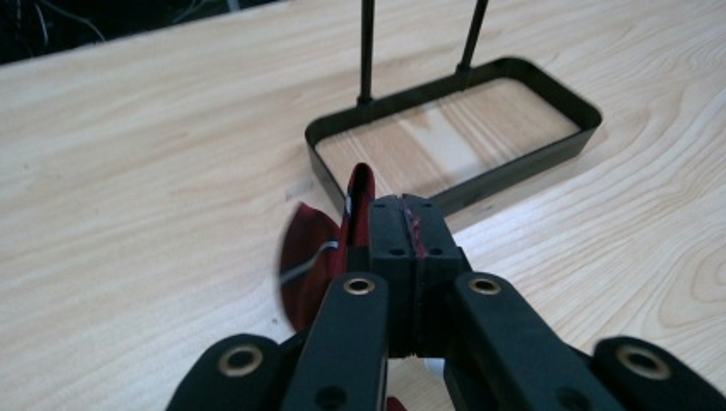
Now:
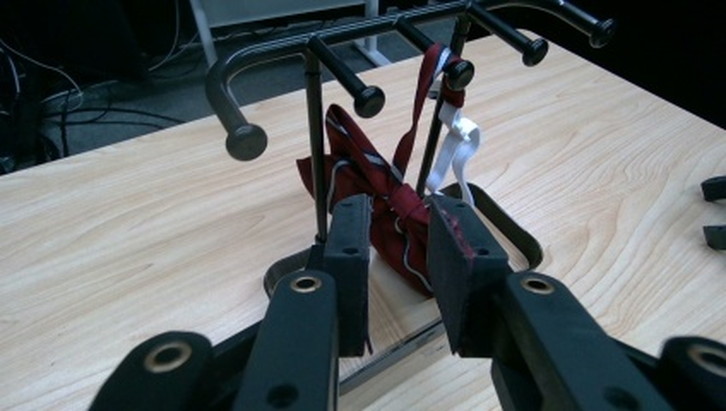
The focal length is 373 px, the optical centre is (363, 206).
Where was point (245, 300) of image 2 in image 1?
[284, 163]
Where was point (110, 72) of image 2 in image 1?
[134, 22]
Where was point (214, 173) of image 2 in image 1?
[249, 59]
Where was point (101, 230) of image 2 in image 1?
[137, 104]
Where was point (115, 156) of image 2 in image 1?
[147, 44]
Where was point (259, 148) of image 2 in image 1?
moved
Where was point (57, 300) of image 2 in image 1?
[97, 160]
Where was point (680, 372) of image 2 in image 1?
on the gripper
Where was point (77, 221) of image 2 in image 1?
[113, 97]
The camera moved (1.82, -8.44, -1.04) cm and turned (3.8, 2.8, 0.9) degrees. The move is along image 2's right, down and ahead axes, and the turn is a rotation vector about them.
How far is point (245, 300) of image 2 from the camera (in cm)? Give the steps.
Same point in image 1: (284, 163)
Lens distortion: small
Without the rotation = (284, 163) rotated by (-3.8, -2.8, -0.9) degrees = (265, 189)
Shift in y = 189 − 300 = -111 px
Pixels from centre = 189 − 206 = -17 px
Depth = (focal length × move down − pixels from centre × move ahead) ÷ shift = (373 × (-8.44) − (-17) × (-1.04)) ÷ (-111) = (-3148.12 − 17.68) ÷ (-111) = -3165.8 ÷ (-111) = 28.5 cm
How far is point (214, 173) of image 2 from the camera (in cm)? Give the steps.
Same point in image 1: (249, 59)
Lens distortion: small
Without the rotation = (249, 59) rotated by (-3.8, -2.8, -0.9) degrees = (230, 87)
Shift in y = 87 − 173 = -86 px
Pixels from centre = 87 − 206 = -119 px
Depth = (focal length × move down − pixels from centre × move ahead) ÷ shift = (373 × (-8.44) − (-119) × (-1.04)) ÷ (-86) = (-3148.12 − 123.76) ÷ (-86) = -3271.88 ÷ (-86) = 38.0 cm
